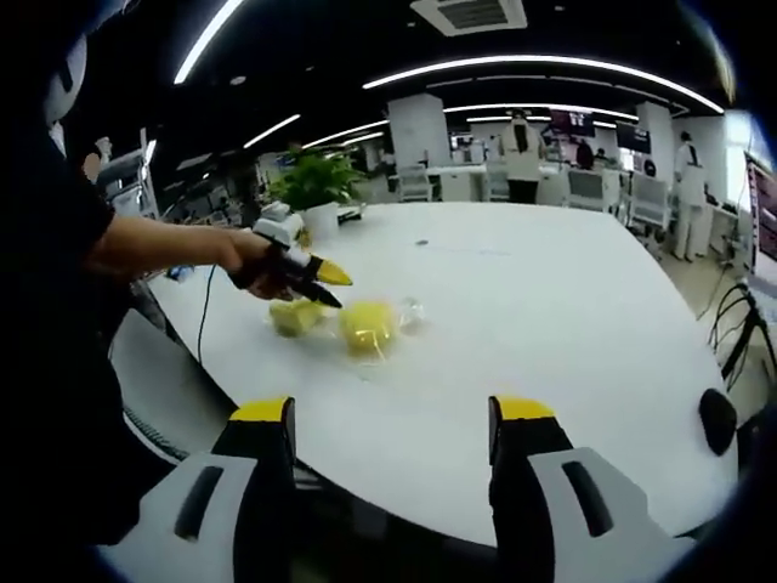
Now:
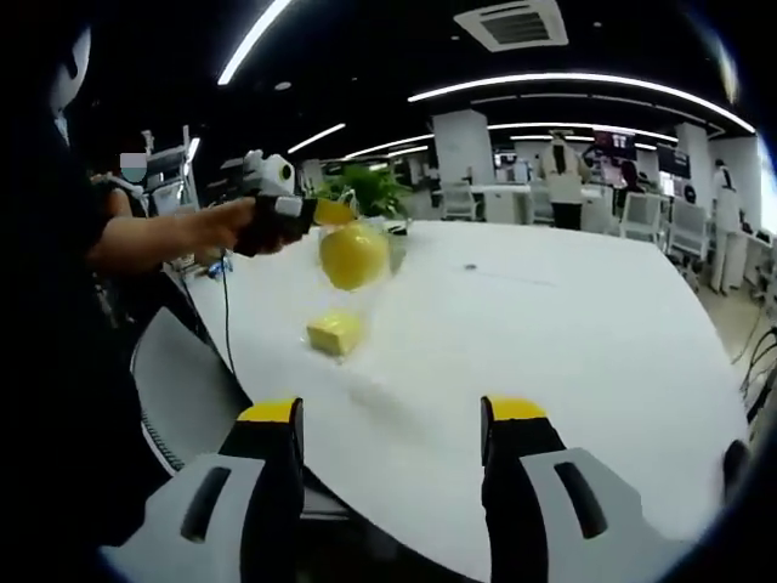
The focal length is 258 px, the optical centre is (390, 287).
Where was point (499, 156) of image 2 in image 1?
[455, 138]
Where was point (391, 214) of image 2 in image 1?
[345, 200]
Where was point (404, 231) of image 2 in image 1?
[359, 216]
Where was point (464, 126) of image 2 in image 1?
[420, 111]
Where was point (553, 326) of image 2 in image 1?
[511, 294]
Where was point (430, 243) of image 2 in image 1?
[386, 225]
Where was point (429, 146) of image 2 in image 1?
[384, 132]
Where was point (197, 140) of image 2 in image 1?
[153, 142]
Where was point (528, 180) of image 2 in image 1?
[484, 160]
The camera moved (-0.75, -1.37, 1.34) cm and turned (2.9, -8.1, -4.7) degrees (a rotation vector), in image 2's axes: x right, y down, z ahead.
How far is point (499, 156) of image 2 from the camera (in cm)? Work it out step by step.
Same point in image 1: (455, 138)
Lens distortion: too large to triangulate
Depth by eye ≈ 486.8 cm
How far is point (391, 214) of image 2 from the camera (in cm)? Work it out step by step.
Same point in image 1: (345, 200)
Lens distortion: small
Corrected for the turn = (345, 200) rotated by (-2.9, 8.1, 4.7) degrees = (389, 213)
Disparity in x = 389 - 391 = -2 px, too small to triangulate
Depth by eye ≈ 91.4 cm
